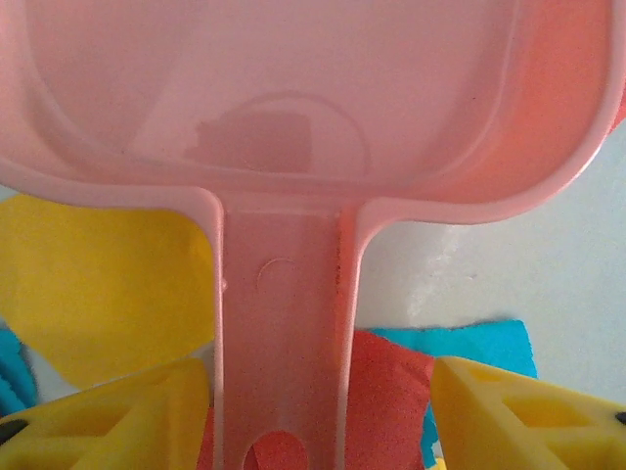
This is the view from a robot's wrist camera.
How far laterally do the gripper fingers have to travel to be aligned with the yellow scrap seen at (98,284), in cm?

6cm left

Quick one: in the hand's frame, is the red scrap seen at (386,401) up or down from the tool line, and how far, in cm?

2cm down

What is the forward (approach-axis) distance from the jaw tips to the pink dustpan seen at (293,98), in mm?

33mm

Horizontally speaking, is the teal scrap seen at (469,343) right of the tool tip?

Yes

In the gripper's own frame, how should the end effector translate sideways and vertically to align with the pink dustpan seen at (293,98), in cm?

1cm left, 6cm up

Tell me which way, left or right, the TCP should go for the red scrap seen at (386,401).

Right

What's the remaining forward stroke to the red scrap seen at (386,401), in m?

0.01m

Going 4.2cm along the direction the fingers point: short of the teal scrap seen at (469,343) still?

No

